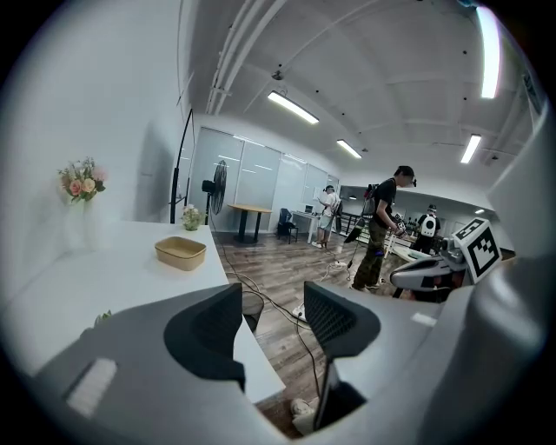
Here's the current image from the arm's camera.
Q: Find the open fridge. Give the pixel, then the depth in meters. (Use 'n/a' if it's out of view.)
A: n/a
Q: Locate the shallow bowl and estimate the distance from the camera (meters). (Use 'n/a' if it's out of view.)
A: (x=180, y=252), 0.4 meters
